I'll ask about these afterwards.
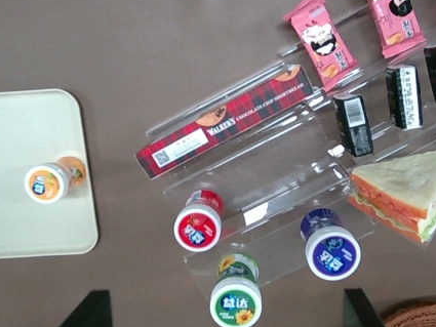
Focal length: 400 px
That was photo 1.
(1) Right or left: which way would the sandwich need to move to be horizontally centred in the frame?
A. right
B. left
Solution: B
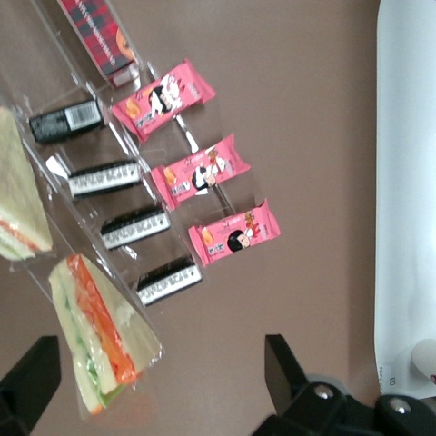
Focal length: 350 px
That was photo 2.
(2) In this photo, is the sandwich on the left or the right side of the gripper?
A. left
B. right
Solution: A
